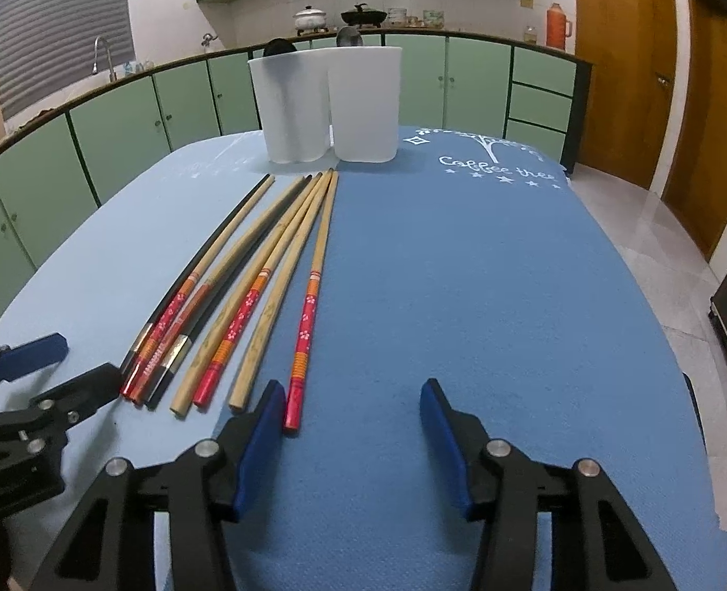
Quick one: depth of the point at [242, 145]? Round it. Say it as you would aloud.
Thirty-nine centimetres.
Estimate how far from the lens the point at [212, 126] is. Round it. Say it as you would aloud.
One hundred fifty-nine centimetres.
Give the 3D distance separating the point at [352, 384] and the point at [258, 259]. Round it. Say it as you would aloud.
Ten centimetres.
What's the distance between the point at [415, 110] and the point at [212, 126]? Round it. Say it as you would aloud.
One hundred twenty-two centimetres.
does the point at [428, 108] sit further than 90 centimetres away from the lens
Yes.
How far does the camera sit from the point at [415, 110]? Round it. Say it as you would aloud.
One hundred sixty-seven centimetres.
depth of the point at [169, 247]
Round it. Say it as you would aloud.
Twenty-one centimetres.
